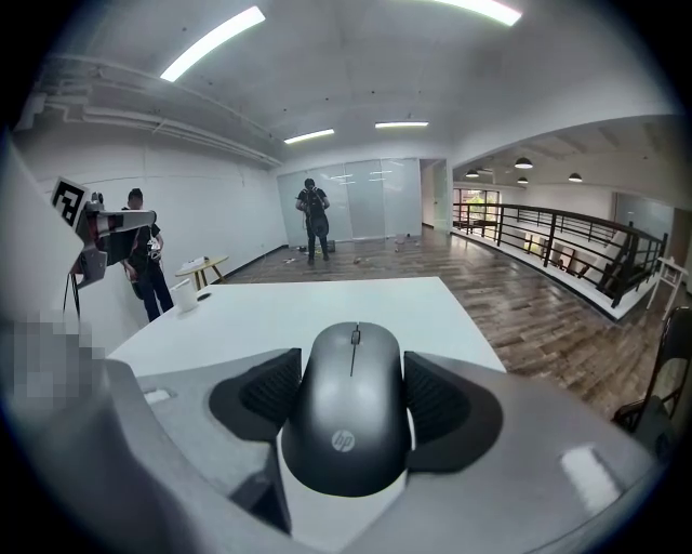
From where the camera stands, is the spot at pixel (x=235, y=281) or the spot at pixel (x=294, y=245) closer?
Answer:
the spot at pixel (x=235, y=281)
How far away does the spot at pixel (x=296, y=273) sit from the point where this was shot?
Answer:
2.70 m
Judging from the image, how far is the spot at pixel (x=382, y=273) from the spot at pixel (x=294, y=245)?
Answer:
3.44 m
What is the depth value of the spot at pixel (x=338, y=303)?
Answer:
0.35 m
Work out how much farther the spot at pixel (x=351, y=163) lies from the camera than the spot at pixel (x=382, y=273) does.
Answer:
1.47 m
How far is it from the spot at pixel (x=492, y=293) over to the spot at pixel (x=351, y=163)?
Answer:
4.18 m
